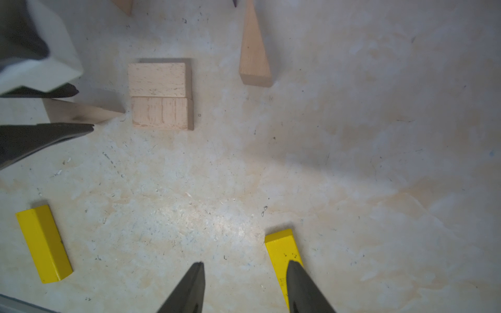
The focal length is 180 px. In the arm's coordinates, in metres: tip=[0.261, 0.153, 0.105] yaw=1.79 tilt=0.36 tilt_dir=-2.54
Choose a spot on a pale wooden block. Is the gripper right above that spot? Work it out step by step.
Pale wooden block: at (155, 79)
Spot straight below the gripper: (260, 200)
Gap right in the image ≈ -0.100 m
Gap up in the image ≈ 0.111 m
Image right, in the arm's axes = (cos(yaw), sin(yaw)) = (cos(1.79), sin(1.79)) = (-0.217, 0.976)
Image up, in the arm's axes = (-sin(yaw), cos(yaw)) = (-0.976, -0.217)
Move = gap right × image right + gap up × image up = -0.100 × (-0.217, 0.976) + 0.111 × (-0.976, -0.217) = (-0.087, -0.122) m
Goal = tip + move = (0.261, 0.153) + (-0.087, -0.122) = (0.174, 0.031) m
Length of the move = √((-0.087)² + (-0.122)²) = 0.150 m
Lined up (within 0.02 m)? 0.150 ≥ 0.02, so no
